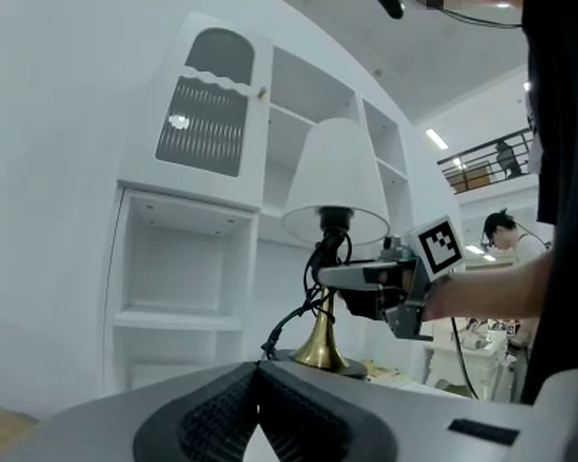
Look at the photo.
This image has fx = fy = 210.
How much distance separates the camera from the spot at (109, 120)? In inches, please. 15.3 in
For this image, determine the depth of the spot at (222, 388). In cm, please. 7.0 cm
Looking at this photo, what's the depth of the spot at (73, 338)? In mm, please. 264 mm
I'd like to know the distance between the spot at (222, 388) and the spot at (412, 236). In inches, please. 10.3 in
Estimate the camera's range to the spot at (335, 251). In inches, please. 11.7 in
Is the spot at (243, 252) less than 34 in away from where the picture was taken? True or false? true
